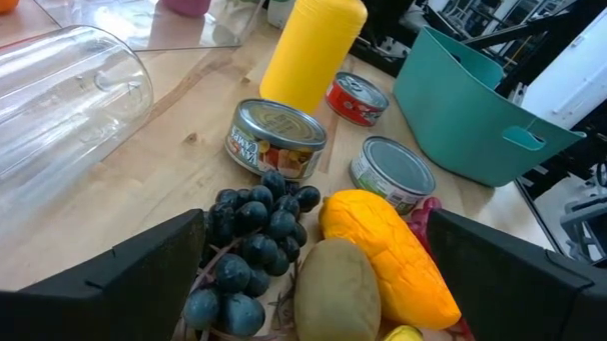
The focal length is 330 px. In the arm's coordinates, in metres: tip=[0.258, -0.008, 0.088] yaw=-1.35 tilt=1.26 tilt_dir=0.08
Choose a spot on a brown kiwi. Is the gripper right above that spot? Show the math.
Brown kiwi: pixel (337, 291)
Spot straight below the gripper: (249, 311)
Error right in the image ≈ 0.046 m
Error up in the image ≈ 0.017 m
Image right, in the arm's axes = (cos(yaw), sin(yaw)) = (cos(-1.35), sin(-1.35)) = (0.219, -0.976)
Image up, in the arm's axes = (-sin(yaw), cos(yaw)) = (0.976, 0.219)
Move = error right × image right + error up × image up = 0.046 × (0.219, -0.976) + 0.017 × (0.976, 0.219) = (0.027, -0.041) m
Target = tip + move = (0.258, -0.008) + (0.027, -0.041) = (0.285, -0.049) m
Length of the move = √(0.027² + (-0.041)²) = 0.049 m
Lined up (within 0.02 m)? 0.049 ≥ 0.02, so no
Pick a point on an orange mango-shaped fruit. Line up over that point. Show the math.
Orange mango-shaped fruit: pixel (392, 252)
Spot straight below the gripper: (249, 311)
Error right in the image ≈ 0.090 m
Error up in the image ≈ 0.054 m
Image right, in the arm's axes = (cos(yaw), sin(yaw)) = (cos(-1.35), sin(-1.35)) = (0.219, -0.976)
Image up, in the arm's axes = (-sin(yaw), cos(yaw)) = (0.976, 0.219)
Move = error right × image right + error up × image up = 0.090 × (0.219, -0.976) + 0.054 × (0.976, 0.219) = (0.072, -0.076) m
Target = tip + move = (0.258, -0.008) + (0.072, -0.076) = (0.330, -0.084) m
Length of the move = √(0.072² + (-0.076)²) = 0.105 m
Lined up to begin with (within 0.02 m)? 0.105 ≥ 0.02, so no
